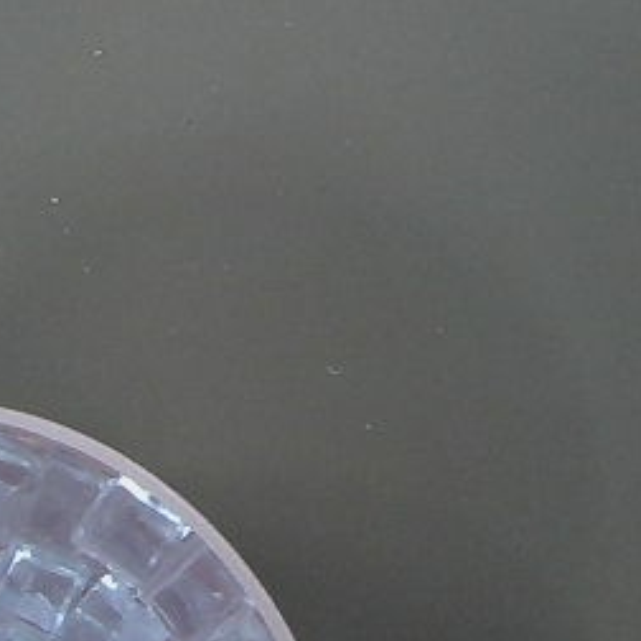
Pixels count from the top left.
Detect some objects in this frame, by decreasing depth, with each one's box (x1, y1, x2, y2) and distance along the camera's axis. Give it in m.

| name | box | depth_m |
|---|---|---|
| clear plastic cube | [74, 476, 191, 585] | 0.289 |
| clear plastic cube | [20, 453, 109, 549] | 0.289 |

